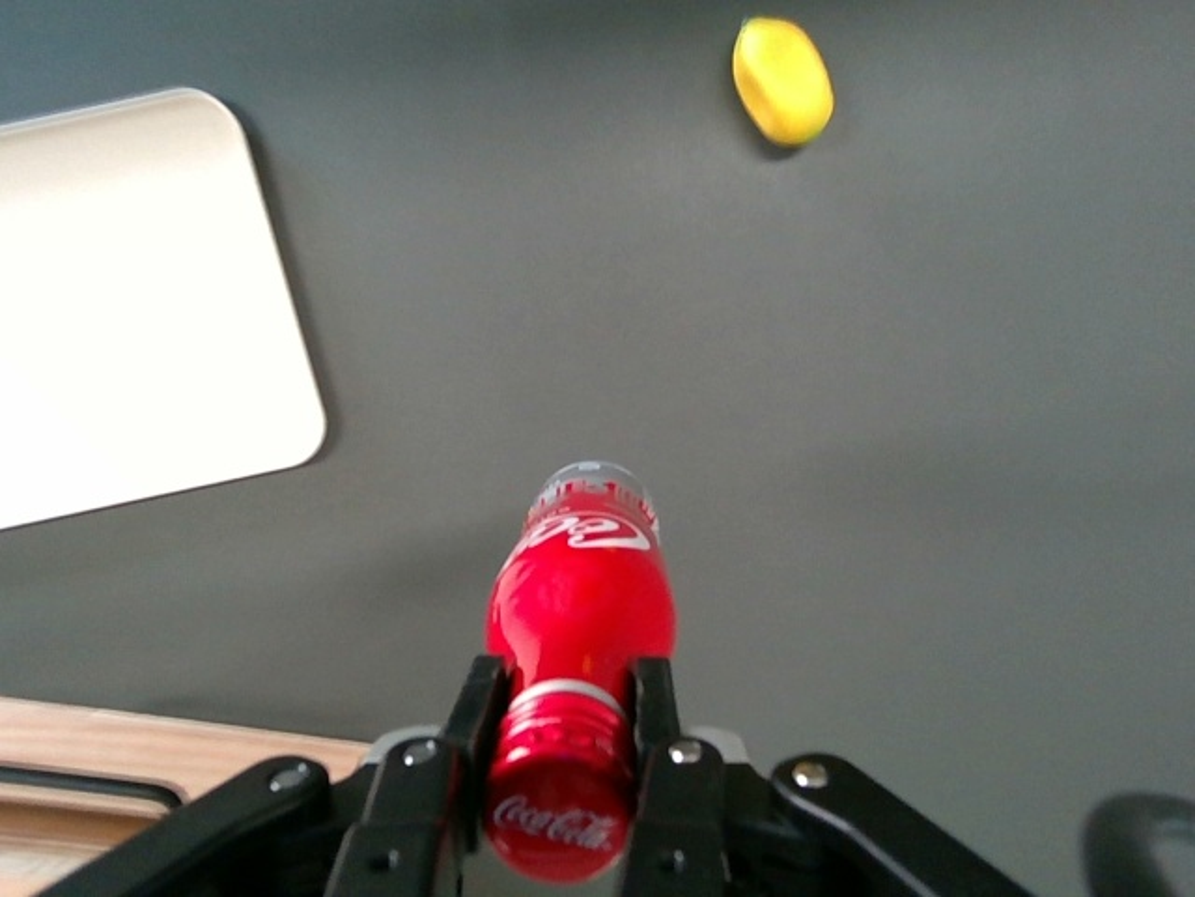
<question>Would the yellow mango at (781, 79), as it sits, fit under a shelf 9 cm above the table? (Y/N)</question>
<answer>Y</answer>
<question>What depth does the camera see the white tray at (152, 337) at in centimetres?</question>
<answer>about 50.6 cm</answer>
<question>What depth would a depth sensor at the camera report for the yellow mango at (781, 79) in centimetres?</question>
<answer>about 46.5 cm</answer>
